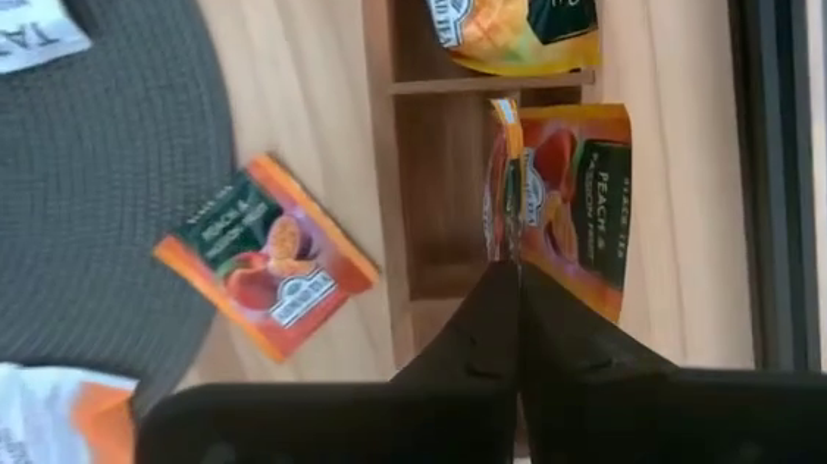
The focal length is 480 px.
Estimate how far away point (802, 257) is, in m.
0.21
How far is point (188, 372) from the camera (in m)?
0.23
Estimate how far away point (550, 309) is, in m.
0.08
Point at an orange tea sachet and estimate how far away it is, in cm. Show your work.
Pixel: (259, 250)
Edge pixels: (211, 201), (321, 323)
Apparent size = sqrt((321 - 211)**2 + (323 - 201)**2) = 164 px
Actual size ~ 7.2 cm
Depth = focal length * actual size / apparent size = 480 * 7.2 / 164 = 21.1 cm
